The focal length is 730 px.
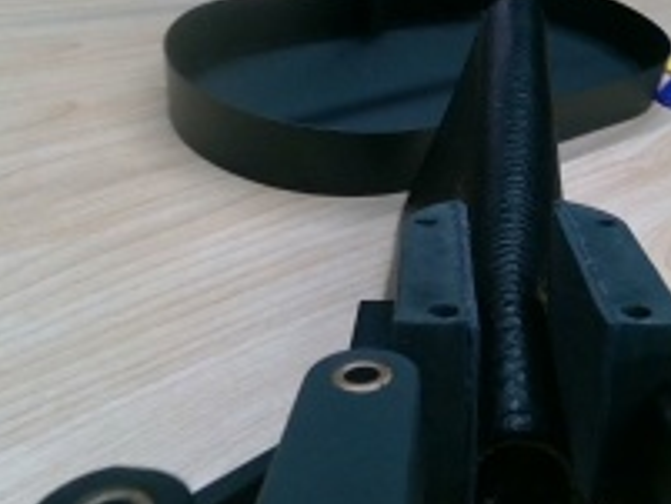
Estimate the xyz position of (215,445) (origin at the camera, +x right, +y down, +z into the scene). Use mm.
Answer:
(-31, 51, 200)

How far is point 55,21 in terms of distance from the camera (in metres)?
0.408

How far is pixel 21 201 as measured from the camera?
0.910ft

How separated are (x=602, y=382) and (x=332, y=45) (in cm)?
36.8

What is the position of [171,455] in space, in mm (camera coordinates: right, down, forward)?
(-41, 53, 197)

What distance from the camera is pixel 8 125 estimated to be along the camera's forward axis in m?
0.319

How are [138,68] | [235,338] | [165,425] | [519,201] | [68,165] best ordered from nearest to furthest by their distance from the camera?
[519,201]
[165,425]
[235,338]
[68,165]
[138,68]

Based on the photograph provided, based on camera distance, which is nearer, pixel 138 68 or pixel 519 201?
pixel 519 201

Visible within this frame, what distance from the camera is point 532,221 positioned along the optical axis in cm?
12.6

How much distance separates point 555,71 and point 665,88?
67 millimetres

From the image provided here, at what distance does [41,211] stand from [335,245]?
0.104 m

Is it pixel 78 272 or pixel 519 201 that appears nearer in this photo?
pixel 519 201

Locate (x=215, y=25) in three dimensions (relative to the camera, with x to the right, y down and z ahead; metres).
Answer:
(-0.058, -0.113, 0.369)

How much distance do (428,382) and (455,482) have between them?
1.2 cm

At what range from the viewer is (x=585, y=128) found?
35.7cm

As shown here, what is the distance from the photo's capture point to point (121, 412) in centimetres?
20.7

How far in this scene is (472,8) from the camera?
0.472m

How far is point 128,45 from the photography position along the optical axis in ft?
1.287

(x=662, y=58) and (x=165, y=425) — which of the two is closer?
(x=165, y=425)

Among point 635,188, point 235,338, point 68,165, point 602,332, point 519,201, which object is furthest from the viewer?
point 635,188

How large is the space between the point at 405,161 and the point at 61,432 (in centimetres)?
15.9

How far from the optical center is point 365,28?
1.394ft

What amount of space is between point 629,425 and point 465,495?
1.9cm
